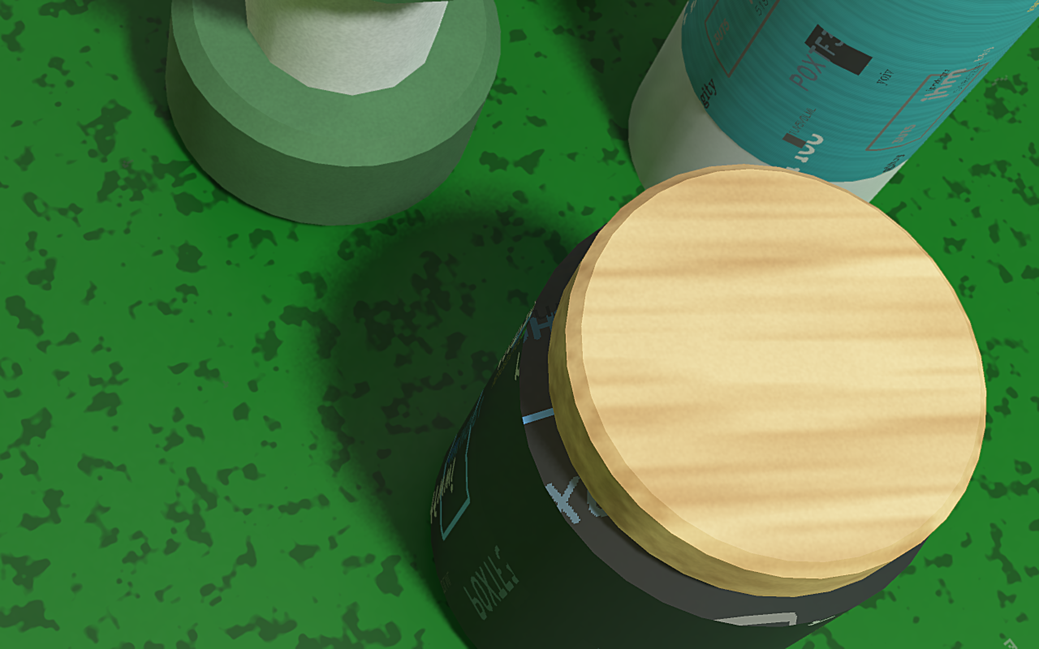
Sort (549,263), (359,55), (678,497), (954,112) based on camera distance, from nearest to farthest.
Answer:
(678,497), (359,55), (549,263), (954,112)

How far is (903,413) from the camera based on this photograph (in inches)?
10.54

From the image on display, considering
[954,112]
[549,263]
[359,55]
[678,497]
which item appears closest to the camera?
[678,497]

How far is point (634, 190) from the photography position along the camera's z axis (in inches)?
15.59

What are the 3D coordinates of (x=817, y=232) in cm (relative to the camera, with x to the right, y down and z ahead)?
(4.9, -1.5, 27.7)

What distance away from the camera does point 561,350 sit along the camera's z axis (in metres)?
0.264

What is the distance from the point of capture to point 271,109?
0.342 metres

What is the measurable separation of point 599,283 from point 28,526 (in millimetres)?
136

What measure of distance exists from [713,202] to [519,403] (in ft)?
0.148

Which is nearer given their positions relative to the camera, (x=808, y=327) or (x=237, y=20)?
(x=808, y=327)

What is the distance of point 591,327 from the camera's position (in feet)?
0.856

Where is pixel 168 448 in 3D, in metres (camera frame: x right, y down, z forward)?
(-0.071, 0.025, 0.346)

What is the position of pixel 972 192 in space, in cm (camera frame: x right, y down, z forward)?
(11.1, -3.2, 41.8)

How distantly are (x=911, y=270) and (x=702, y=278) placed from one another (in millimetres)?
37

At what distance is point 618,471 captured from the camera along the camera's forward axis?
254mm

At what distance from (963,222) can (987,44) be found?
10.4 cm

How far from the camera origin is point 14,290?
351 millimetres

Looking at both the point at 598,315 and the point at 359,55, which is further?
the point at 359,55

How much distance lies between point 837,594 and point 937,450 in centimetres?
2.8

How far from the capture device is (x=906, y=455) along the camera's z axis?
0.869ft

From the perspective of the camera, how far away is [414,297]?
37.2cm

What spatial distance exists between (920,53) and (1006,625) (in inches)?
5.29

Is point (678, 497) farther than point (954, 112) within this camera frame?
No
